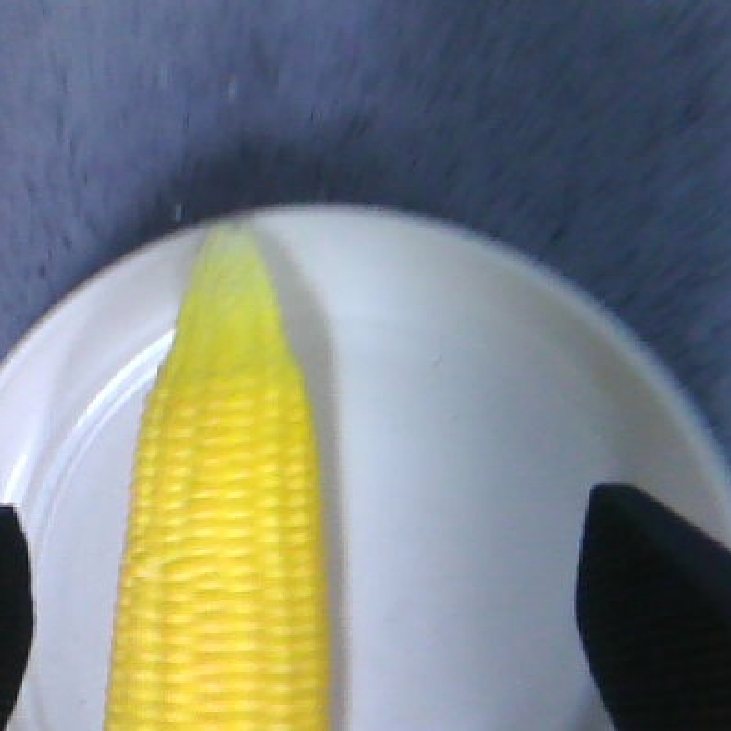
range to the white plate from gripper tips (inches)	4
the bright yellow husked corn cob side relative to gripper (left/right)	left
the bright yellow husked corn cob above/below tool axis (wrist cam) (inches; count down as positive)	3
